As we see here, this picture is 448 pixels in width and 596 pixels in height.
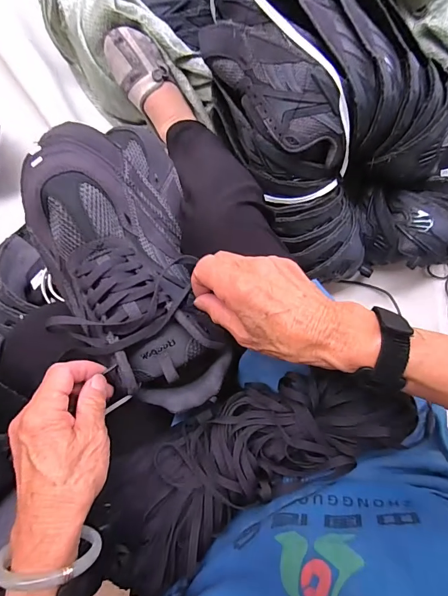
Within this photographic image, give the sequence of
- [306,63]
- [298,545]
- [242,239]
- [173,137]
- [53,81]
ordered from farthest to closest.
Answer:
1. [53,81]
2. [173,137]
3. [306,63]
4. [242,239]
5. [298,545]

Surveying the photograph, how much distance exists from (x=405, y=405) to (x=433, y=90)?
455 mm

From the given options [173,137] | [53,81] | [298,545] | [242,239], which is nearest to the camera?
[298,545]

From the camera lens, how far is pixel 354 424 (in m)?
0.302

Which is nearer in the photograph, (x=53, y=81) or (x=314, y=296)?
(x=314, y=296)

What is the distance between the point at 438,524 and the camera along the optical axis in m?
0.245

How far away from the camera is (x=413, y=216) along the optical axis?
62.6cm

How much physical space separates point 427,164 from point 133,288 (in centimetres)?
51.4

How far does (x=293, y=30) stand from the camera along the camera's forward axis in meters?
0.497

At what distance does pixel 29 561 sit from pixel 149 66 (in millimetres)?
651

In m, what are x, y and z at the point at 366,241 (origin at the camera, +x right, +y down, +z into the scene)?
(0.267, -0.102, 0.681)

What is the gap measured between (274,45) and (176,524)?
1.871ft

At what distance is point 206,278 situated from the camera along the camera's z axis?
280 mm

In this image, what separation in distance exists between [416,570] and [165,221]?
1.191 feet

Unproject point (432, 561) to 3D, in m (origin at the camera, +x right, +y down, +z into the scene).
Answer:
(0.130, 0.164, 0.204)

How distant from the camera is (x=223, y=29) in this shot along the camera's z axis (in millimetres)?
522

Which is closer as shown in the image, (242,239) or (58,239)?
(58,239)

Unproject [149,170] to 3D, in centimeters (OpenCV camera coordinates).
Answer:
(-8.3, -14.3, 44.4)

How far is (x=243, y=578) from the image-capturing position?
248 mm

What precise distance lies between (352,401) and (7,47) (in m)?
0.813

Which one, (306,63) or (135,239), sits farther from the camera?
(306,63)

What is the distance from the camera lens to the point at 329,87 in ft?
1.633

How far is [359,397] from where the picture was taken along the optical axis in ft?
0.990
